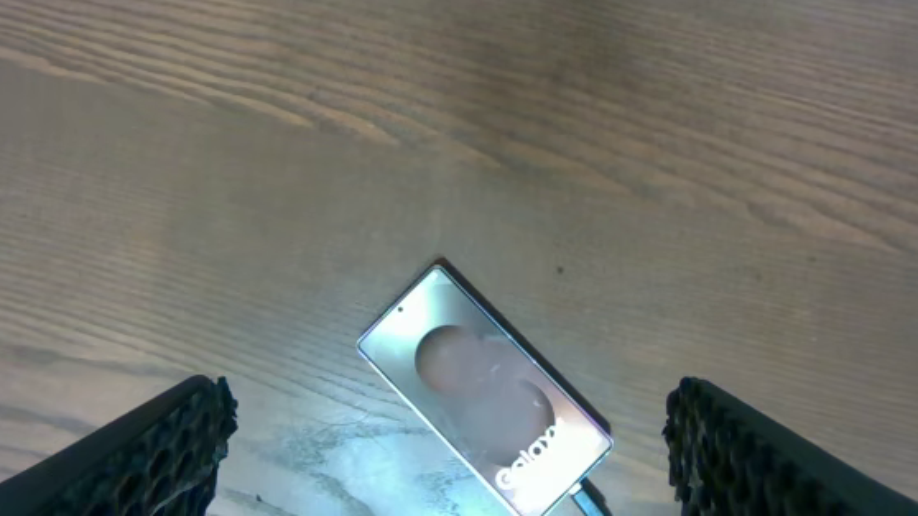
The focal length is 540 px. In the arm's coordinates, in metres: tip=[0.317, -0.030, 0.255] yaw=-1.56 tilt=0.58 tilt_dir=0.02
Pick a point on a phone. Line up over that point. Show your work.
Phone: pixel (525, 433)
Going straight down, the gripper lands at: (450, 322)
Error right in the image ≈ 0.049 m
Error up in the image ≈ -0.071 m
Image right, in the arm's axes = (cos(yaw), sin(yaw)) = (cos(-1.56), sin(-1.56)) = (0.011, -1.000)
Image up, in the arm's axes = (-sin(yaw), cos(yaw)) = (1.000, 0.011)
Move = error right × image right + error up × image up = 0.049 × (0.011, -1.000) + (-0.071) × (1.000, 0.011) = (-0.070, -0.050) m
Target = tip + move = (0.317, -0.030) + (-0.070, -0.050) = (0.247, -0.080) m
Distance to move = √((-0.070)² + (-0.050)²) = 0.086 m
Lined up already (within 0.02 m)? 0.086 ≥ 0.02, so no
